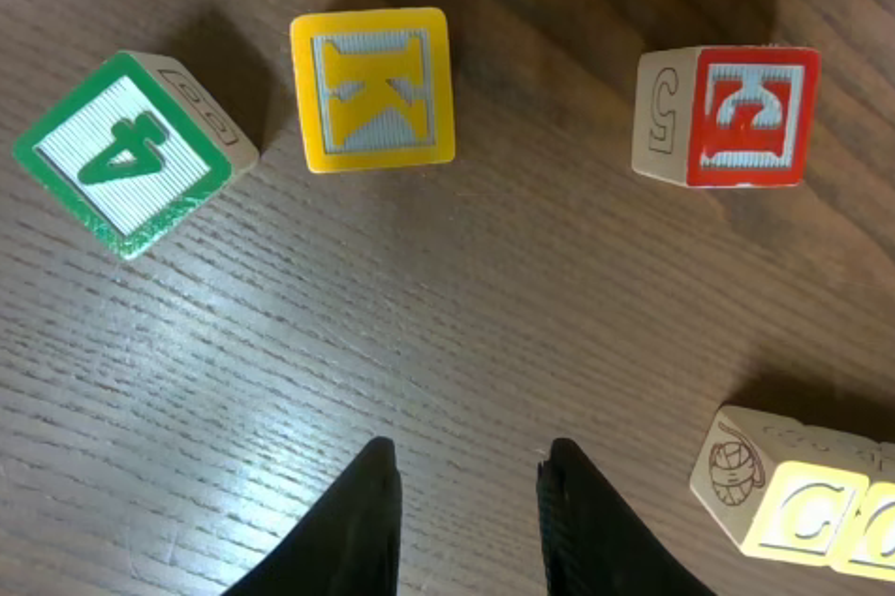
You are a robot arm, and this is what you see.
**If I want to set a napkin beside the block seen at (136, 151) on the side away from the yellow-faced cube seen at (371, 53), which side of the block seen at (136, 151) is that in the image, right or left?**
left

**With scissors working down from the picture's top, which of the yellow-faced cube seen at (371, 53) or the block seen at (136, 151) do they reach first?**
the yellow-faced cube

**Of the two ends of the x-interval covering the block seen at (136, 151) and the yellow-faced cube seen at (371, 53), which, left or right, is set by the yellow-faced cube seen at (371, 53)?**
right

